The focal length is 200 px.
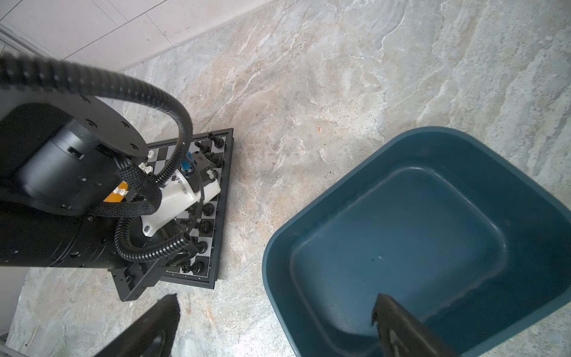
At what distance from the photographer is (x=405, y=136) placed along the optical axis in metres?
0.204

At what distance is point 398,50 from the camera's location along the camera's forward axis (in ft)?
0.982

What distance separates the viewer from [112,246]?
0.175m

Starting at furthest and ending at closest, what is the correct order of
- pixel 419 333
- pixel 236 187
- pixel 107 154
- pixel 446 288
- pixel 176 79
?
pixel 176 79 > pixel 236 187 > pixel 446 288 > pixel 107 154 > pixel 419 333

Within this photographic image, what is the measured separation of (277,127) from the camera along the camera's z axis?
347 mm

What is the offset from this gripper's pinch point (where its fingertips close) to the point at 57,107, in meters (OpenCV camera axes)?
(-0.115, -0.094, 0.013)

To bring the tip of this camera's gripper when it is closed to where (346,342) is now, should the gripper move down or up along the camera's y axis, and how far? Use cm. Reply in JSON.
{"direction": "down", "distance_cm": 11.4}

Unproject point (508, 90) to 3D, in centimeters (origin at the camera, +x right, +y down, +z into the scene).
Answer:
(27.6, -11.3, 23.7)

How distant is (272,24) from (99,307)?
0.641 meters

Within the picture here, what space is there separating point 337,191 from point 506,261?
0.173 metres

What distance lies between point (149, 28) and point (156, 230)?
58.1 cm

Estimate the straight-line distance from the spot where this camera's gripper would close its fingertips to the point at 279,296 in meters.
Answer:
0.142

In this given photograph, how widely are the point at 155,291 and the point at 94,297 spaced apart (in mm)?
177

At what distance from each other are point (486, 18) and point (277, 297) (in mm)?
427

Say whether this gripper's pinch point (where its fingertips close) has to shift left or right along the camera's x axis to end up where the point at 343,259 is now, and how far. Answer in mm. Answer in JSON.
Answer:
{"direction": "right", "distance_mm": 89}

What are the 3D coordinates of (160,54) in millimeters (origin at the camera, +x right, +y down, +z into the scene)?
(-313, -353, 547)

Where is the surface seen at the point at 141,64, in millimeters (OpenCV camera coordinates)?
(-381, -342, 571)

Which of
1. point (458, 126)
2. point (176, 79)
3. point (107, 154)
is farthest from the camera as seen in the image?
point (176, 79)

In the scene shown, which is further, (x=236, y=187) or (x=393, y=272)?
(x=236, y=187)

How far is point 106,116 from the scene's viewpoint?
0.136 metres

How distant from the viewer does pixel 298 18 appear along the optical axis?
0.391 meters

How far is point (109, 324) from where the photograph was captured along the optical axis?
0.379m

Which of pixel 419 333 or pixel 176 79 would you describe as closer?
pixel 419 333

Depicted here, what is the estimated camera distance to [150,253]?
0.173 m

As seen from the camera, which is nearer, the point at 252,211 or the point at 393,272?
the point at 393,272

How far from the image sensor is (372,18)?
12.97 inches

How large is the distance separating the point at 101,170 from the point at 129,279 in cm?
11.9
